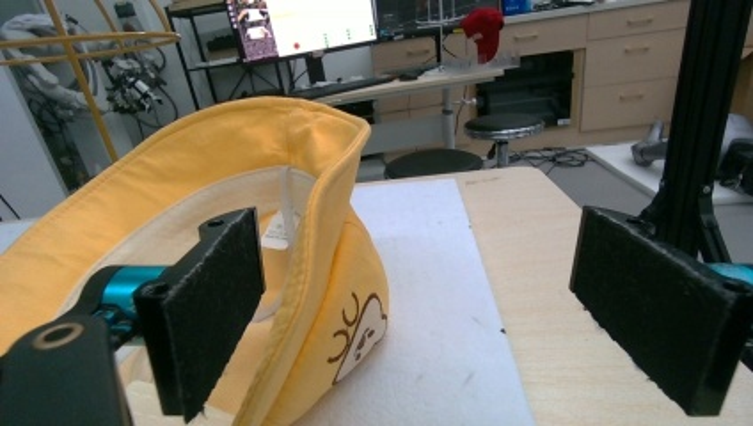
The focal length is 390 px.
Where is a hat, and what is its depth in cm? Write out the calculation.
Position in the image: (482, 23)
Endpoints: (475, 38), (503, 24)
Size in the image = sqrt((503 - 475)^2 + (38 - 24)^2) = 31 px
Actual size: about 11.1 cm
Depth = focal length * actual size / size in the image = 390 * 11.1 / 31 = 139.6 cm
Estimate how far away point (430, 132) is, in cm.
201.9
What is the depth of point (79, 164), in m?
2.609
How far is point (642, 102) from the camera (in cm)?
244.3
